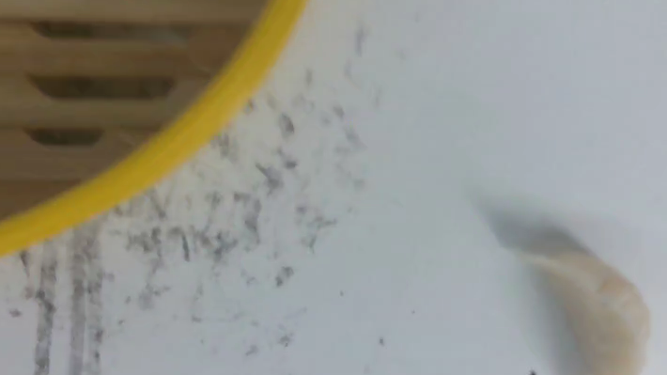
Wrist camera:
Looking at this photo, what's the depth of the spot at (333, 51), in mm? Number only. 250
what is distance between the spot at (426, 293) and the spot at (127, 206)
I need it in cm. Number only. 9.1
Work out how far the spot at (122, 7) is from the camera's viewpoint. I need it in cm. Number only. 21.8
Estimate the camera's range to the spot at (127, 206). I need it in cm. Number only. 24.7
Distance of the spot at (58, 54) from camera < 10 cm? Nope.
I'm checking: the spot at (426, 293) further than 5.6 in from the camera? Yep.
